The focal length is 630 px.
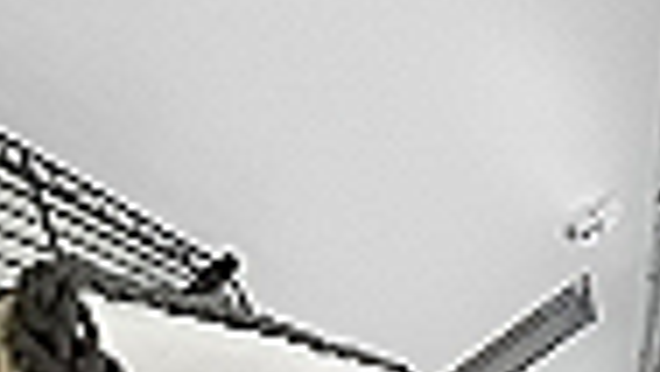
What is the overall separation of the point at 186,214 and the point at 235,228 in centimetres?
8.3

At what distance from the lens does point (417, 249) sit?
110.0 centimetres

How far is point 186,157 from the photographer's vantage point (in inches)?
28.35

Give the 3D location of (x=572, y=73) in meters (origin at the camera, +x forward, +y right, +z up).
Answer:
(0.965, 0.364, 0.168)

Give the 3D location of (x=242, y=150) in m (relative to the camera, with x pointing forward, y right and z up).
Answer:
(0.754, -0.104, 0.041)

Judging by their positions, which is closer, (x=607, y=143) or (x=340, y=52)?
(x=340, y=52)

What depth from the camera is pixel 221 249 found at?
856 millimetres

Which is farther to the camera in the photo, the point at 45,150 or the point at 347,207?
the point at 347,207

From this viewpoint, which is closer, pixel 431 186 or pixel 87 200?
pixel 87 200

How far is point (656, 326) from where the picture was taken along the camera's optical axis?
2073 millimetres

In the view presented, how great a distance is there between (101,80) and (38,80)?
56 millimetres

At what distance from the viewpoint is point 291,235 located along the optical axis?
35.65 inches

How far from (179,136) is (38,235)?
18.6cm

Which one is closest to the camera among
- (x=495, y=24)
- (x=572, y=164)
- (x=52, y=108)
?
(x=52, y=108)

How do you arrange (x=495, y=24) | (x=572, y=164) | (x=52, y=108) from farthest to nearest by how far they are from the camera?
(x=572, y=164) → (x=495, y=24) → (x=52, y=108)

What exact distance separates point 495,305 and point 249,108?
36.42 inches

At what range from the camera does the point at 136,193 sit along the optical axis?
719 mm

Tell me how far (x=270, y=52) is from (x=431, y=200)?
43.8cm

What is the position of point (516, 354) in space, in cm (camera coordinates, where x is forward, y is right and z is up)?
(172.8, 52.1, -47.2)

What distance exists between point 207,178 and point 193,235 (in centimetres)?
9.4

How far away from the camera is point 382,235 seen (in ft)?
3.340

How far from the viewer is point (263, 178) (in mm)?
803

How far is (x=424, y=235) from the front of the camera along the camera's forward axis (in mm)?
1076
